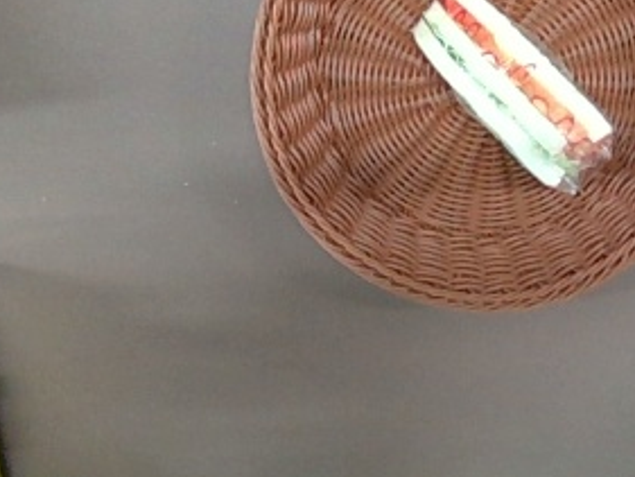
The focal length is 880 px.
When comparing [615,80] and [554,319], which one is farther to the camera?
[554,319]

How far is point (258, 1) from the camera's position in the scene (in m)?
0.585

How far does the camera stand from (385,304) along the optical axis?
636 millimetres

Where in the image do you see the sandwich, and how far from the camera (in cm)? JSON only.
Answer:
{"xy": [511, 82], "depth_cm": 48.5}

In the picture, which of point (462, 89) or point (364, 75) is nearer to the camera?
point (462, 89)

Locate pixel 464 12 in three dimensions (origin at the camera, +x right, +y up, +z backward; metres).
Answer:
(0.089, 0.136, -0.519)

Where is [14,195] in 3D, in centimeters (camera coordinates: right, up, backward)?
(-21.2, 3.1, -65.3)

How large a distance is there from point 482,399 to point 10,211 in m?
0.368

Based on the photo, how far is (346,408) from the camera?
0.666m

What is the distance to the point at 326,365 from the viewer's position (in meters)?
0.658

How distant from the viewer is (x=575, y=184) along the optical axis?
1.491ft

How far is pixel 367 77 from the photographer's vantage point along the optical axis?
57.6 centimetres

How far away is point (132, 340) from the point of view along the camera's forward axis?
2.211ft

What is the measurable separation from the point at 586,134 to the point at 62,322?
41.5 cm

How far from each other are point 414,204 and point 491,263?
2.60 inches

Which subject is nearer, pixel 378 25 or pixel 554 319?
pixel 378 25

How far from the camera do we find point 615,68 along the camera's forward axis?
0.548m

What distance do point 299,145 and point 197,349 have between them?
0.620 ft

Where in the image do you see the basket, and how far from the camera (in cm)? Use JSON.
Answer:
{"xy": [380, 206], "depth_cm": 59.9}
